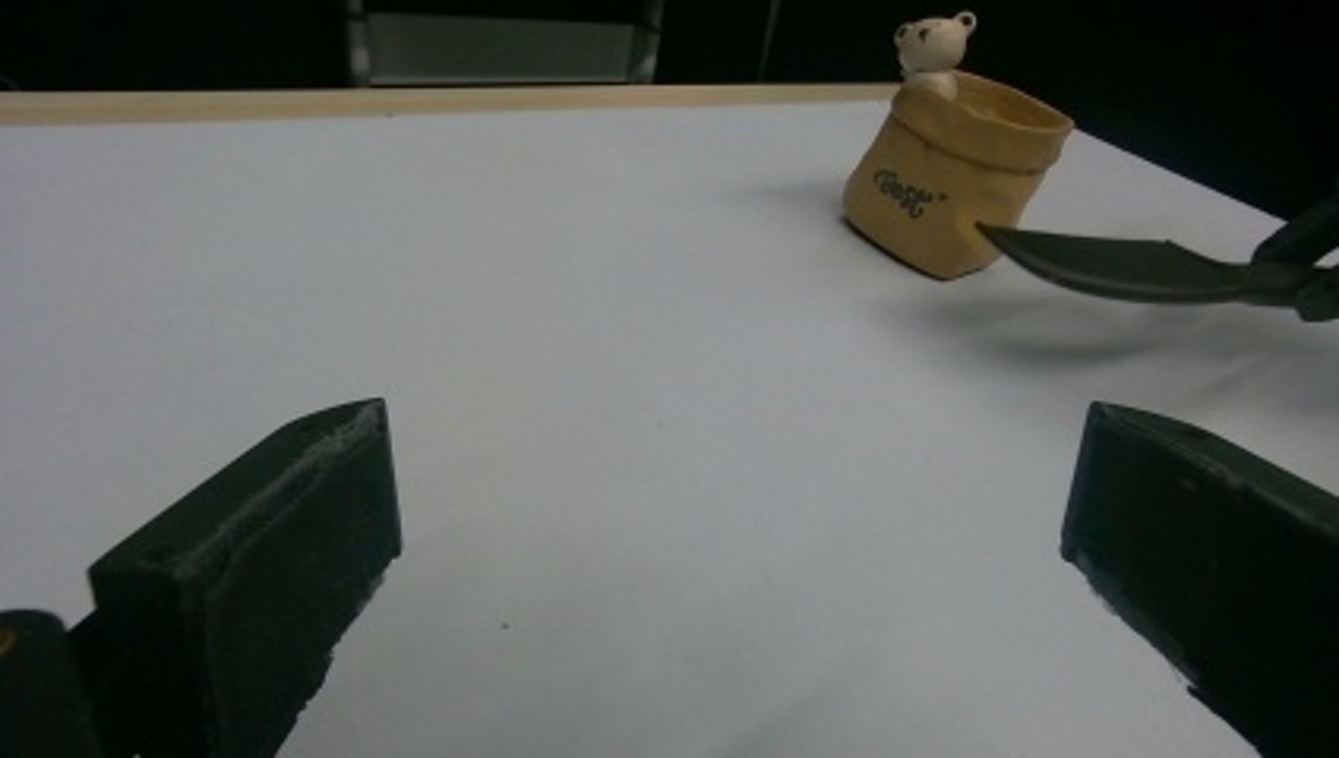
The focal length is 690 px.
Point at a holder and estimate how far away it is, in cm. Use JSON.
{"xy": [952, 175], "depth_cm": 30.2}
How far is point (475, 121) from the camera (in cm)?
37.1
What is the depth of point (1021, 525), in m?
0.22
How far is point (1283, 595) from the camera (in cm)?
6.4
